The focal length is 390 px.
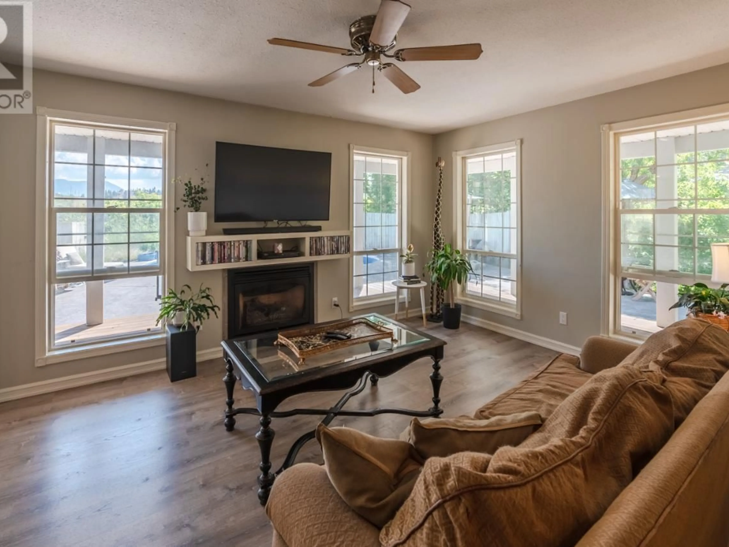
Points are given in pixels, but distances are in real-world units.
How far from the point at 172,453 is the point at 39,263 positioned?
6.84ft

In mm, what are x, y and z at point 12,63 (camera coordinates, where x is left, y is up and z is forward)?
(2745, 1636, 2916)

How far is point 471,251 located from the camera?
5.47 m

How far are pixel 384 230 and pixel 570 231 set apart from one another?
224 cm

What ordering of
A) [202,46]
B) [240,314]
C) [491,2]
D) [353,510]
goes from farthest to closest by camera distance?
[240,314] → [202,46] → [491,2] → [353,510]

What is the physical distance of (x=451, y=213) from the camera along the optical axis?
560 cm

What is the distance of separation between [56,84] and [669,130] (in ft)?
17.3

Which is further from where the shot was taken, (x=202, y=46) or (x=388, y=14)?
(x=202, y=46)

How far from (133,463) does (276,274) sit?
235 cm

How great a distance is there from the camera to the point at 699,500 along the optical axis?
3.16 feet

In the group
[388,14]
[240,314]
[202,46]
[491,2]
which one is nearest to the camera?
[388,14]

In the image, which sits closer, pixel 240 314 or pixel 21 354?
pixel 21 354

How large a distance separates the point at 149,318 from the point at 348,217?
2.51m

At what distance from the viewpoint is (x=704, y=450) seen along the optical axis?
0.98 meters

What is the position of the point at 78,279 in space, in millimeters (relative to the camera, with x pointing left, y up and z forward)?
(2537, -52, 3341)

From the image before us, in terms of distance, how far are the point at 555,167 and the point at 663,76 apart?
1.13 metres

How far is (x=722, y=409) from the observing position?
45.6 inches

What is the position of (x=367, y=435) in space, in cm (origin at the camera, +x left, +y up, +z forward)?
(-1, -44, 107)

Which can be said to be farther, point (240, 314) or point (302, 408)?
point (240, 314)

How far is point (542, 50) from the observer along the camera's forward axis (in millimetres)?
2912

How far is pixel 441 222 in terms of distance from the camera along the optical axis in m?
5.73

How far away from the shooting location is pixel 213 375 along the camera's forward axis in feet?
11.6

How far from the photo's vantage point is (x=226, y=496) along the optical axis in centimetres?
200
